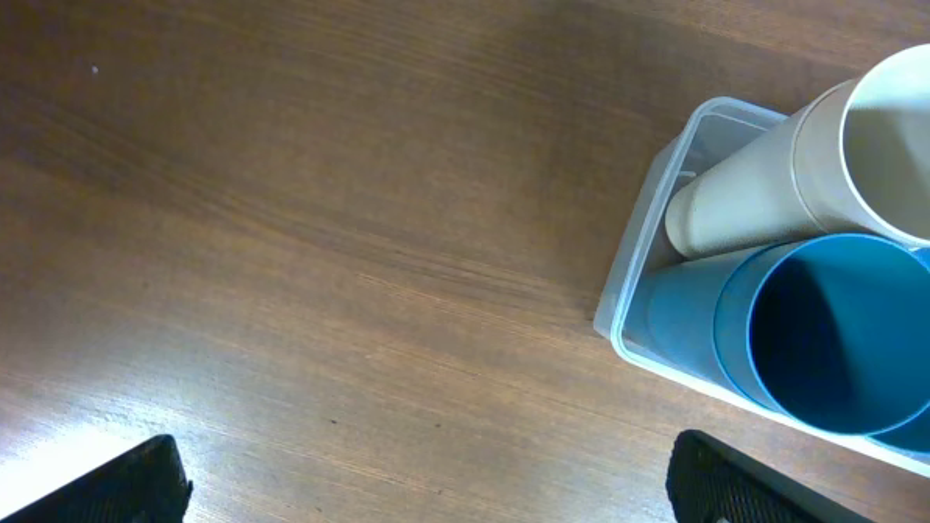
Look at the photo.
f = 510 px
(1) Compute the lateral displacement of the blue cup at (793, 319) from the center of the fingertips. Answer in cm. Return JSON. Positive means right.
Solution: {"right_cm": 22.5}
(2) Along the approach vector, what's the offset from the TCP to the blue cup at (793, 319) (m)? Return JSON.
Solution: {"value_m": 0.199}
